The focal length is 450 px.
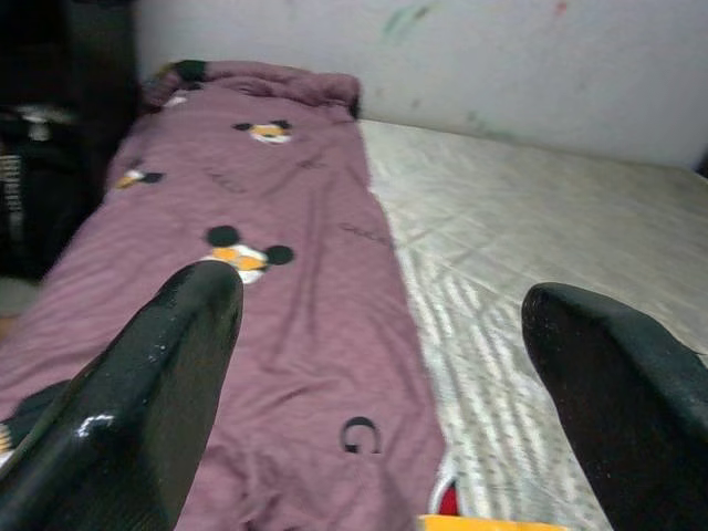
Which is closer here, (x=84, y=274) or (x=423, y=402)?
(x=423, y=402)

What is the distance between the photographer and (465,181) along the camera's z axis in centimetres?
110.6

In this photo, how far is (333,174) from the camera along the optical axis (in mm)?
931

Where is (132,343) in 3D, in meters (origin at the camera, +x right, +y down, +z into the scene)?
(-0.033, 0.011, 0.065)

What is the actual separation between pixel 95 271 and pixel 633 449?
25.67 inches

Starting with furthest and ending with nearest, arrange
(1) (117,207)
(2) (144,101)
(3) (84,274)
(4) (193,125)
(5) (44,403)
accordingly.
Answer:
(2) (144,101) > (4) (193,125) > (1) (117,207) > (3) (84,274) > (5) (44,403)

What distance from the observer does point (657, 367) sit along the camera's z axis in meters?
0.063

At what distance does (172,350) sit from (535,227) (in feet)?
3.309

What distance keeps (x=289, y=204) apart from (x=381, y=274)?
23.4cm

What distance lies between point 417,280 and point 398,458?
343 millimetres

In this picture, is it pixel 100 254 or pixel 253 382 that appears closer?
pixel 253 382

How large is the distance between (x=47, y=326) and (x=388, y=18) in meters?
1.111

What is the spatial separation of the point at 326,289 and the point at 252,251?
13.9 centimetres

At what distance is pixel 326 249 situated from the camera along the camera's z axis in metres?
0.713

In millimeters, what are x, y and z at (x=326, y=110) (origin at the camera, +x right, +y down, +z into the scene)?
(-79, -410, 1193)

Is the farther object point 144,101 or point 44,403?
point 144,101

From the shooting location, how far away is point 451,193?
104.0cm

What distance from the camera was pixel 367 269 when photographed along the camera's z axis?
694mm

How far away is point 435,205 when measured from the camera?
97.2cm

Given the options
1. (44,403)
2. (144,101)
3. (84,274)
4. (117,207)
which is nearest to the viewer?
(44,403)

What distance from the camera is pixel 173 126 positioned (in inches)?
38.40

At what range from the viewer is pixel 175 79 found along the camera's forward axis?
1.158 metres

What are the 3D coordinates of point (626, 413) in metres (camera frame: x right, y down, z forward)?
(0.041, 0.022, 0.068)
